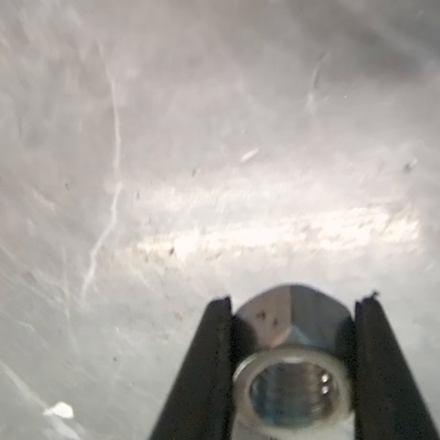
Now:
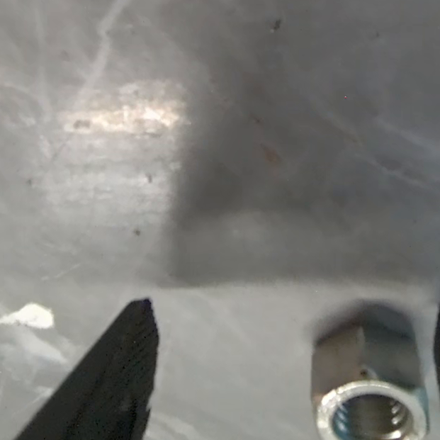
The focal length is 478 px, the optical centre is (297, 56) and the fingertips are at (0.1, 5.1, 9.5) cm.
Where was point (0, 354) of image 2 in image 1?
[44, 435]
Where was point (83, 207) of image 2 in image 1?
[87, 345]
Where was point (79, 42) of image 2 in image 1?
[82, 261]
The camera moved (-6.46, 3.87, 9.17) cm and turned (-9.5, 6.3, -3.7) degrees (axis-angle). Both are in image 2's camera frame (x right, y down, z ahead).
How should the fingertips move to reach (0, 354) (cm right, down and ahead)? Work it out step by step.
In image 1: (44, 435)
Lens distortion: small, but non-square pixels can throw off triangulation
Depth by eye ≈ 11.5 cm
Right of the camera ≈ -7.2 cm
Down from the camera ≈ 6.7 cm
Offset = (right, down, depth) - fingertips = (-7.2, 6.7, 11.5) - (0.1, 5.1, 9.5) = (-7.3, 1.6, 2.0) cm
Is that point where the fingertips would close? no
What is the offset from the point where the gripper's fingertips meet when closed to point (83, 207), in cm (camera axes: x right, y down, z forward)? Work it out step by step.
In image 1: (87, 345)
Lens distortion: small
Without the rotation = (87, 345) rotated by (9.5, -6.3, 3.7) degrees = (25, 243)
Shift in x = 25 - 83 = -58 px
Pixels from centre = 25 - 297 = -272 px
Depth = (focal length × move right - pixels from centre × move ahead) / shift = (478 × (-6.46) - (-272) × 9.17) / (-58) = (-3087.88 - (-2494.24)) / (-58) = -593.64 / (-58) = 10.2 cm
Right of the camera ≈ -4.6 cm
Down from the camera ≈ 3.0 cm
Offset = (right, down, depth) - fingertips = (-4.6, 3.0, 10.2) - (0.1, 5.1, 9.5) = (-4.7, -2.1, 0.7) cm
Is that point where the fingertips would close? no
